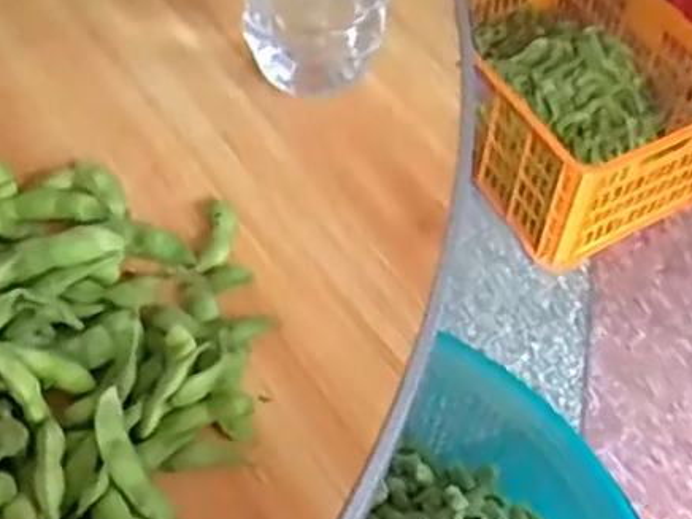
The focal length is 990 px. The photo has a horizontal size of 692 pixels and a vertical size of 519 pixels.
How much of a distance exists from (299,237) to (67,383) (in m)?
0.118

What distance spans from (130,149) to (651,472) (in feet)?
3.063

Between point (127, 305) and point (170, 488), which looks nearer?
point (170, 488)

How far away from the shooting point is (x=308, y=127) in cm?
47.6

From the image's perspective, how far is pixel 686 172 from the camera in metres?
1.382

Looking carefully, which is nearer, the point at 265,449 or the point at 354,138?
the point at 265,449

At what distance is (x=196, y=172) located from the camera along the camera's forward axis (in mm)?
459

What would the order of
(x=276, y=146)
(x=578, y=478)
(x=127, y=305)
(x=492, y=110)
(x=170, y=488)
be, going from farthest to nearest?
(x=492, y=110) > (x=578, y=478) > (x=276, y=146) > (x=127, y=305) > (x=170, y=488)

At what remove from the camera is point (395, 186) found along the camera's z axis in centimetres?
45.5

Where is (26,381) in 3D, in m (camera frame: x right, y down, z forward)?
(-0.116, 0.044, 0.363)

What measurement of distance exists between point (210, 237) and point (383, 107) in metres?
0.113

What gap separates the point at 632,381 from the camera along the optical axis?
1.283 meters

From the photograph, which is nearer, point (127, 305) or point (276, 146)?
point (127, 305)

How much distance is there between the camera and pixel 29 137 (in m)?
0.468

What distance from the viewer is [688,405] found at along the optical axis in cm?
126.6

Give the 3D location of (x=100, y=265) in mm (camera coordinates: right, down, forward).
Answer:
(-98, 3, 403)

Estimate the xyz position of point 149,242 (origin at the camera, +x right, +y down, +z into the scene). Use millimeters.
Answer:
(-84, -7, 429)

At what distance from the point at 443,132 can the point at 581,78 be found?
3.275 ft

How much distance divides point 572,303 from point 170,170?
972mm

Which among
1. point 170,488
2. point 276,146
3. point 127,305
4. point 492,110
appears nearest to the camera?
point 170,488

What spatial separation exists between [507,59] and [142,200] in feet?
3.731

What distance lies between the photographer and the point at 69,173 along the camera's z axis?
44.8cm

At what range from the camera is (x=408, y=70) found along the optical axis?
503 mm
